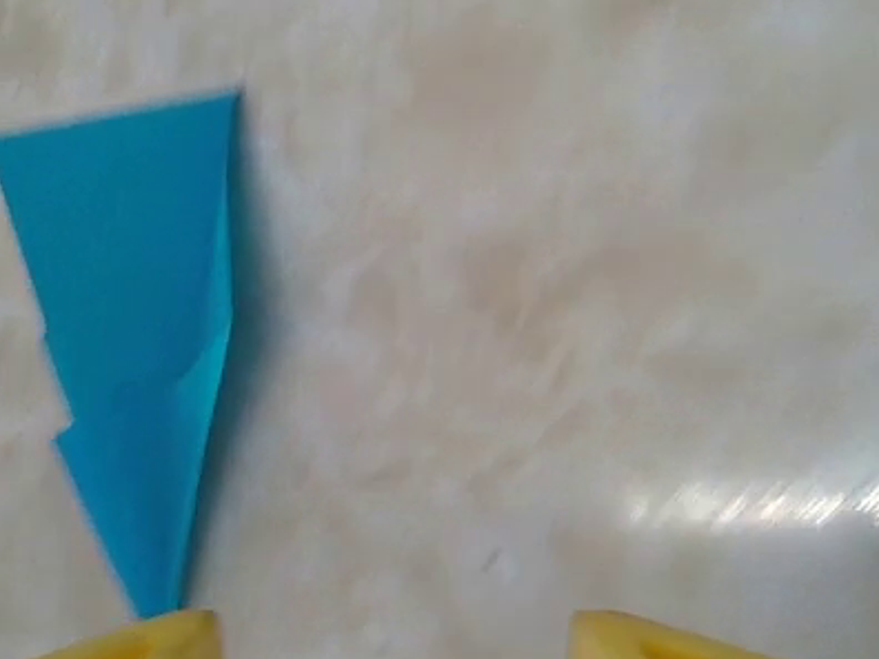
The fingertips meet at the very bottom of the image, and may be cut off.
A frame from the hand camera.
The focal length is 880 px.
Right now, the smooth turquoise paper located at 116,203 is 10 inches from the gripper tips.
